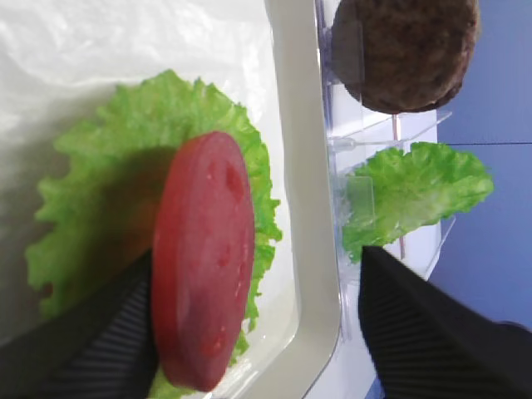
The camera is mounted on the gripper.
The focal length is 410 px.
- Confirm or deny: the lettuce at (426,184) is wider than 30 mm.
a) No
b) Yes
- b) Yes
- Along whichever side is longest, how long is the lettuce at (426,184)?
a) 41 mm
b) 62 mm
c) 27 mm
d) 94 mm
- d) 94 mm
- How far would I have to move to get from the tomato slice at (204,245) to the lettuce at (426,184) in a straight line?
a) 586 mm
b) 224 mm
c) 362 mm
d) 949 mm
- b) 224 mm
- Tell me how far into the scene the lettuce at (426,184) sits, measured from the camera.
a) 157 mm
b) 295 mm
- b) 295 mm
